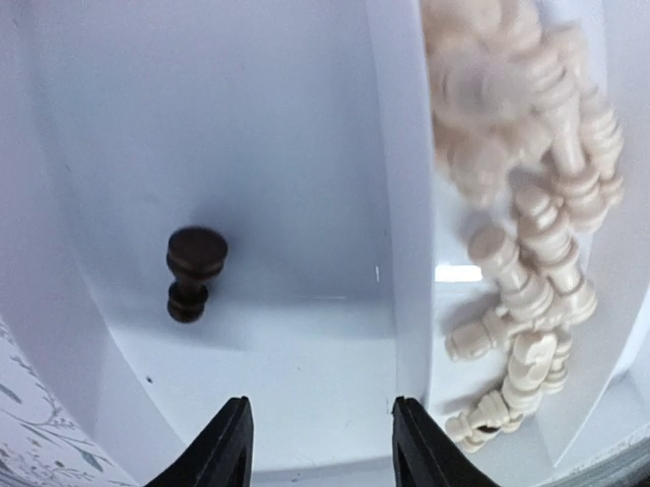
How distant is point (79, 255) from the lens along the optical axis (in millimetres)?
90

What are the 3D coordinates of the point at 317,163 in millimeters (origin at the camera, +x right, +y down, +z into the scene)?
(-1, -19, 85)

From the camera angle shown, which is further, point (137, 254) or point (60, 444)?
point (60, 444)

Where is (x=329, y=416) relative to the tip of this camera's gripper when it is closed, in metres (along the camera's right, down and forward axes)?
(0.003, 0.021, 0.035)

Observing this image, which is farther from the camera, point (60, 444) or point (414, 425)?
point (60, 444)

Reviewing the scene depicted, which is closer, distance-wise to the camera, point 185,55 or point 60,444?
point 185,55

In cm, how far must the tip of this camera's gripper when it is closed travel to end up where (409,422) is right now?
2.8

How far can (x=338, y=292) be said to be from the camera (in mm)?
102

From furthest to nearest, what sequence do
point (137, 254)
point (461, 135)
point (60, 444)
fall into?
point (60, 444) > point (137, 254) > point (461, 135)

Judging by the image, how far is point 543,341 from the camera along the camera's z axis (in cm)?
10.4

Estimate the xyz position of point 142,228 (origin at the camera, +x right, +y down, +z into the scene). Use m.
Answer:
(-0.051, -0.003, 0.089)

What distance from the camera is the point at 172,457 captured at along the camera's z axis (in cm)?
12.2

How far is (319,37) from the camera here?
0.072m

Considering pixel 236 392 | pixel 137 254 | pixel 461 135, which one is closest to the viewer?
pixel 461 135

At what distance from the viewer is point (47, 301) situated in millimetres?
74

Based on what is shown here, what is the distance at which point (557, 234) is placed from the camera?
0.277 feet

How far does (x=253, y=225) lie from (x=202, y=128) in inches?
1.14

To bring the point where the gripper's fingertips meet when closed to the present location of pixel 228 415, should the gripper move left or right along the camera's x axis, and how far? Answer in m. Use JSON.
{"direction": "left", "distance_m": 0.025}

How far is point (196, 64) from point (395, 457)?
0.123 meters

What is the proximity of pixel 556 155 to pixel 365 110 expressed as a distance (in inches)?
2.09

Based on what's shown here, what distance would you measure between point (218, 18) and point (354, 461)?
18.7 centimetres

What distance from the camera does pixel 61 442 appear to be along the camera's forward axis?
14.2cm

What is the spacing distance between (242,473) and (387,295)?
0.224 feet

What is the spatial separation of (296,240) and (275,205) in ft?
0.038

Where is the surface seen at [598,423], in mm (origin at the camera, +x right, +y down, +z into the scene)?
(160, 107, 136)

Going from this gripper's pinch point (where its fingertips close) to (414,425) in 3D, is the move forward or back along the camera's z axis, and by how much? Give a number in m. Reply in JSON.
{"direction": "back", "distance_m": 0.019}

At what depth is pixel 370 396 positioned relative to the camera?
0.124 metres
